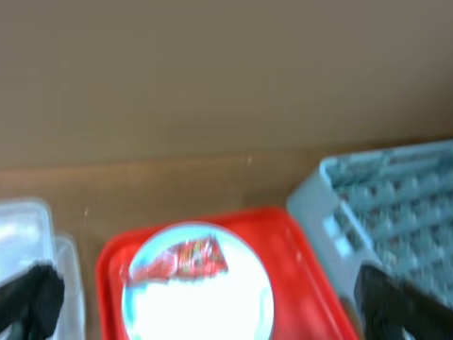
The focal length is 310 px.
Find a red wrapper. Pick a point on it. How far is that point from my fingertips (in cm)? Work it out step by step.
Where the fingertips would meet: pixel (205, 279), depth ≈ 9.5 cm
Red wrapper: pixel (192, 260), depth ≈ 40.6 cm
Forward = object depth - fingertip depth = 40.6 - 9.5 = 31.1 cm
Right of the fingertips ≈ -2.0 cm
Down from the fingertips ≈ 8.4 cm
Distance = sqrt(forward^2 + right^2 + down^2) = sqrt(31.1^2 + (-2.0)^2 + 8.4^2) = 32.3 cm
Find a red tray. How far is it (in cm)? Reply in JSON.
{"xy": [310, 317], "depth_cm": 40.5}
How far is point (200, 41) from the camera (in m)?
0.369
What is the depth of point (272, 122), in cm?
52.1
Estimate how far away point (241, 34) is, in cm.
37.9
